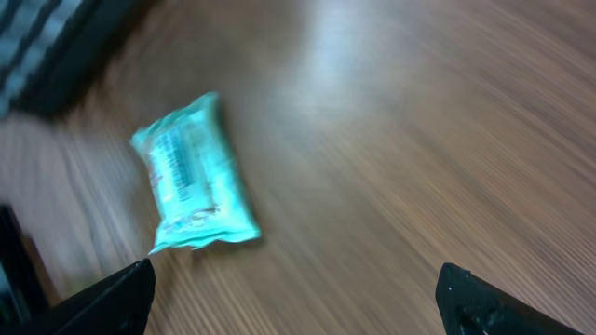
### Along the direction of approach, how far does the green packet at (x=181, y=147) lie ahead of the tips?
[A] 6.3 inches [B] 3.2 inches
A

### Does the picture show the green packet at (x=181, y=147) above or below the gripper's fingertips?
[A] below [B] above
B

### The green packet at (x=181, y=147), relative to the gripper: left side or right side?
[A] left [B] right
A

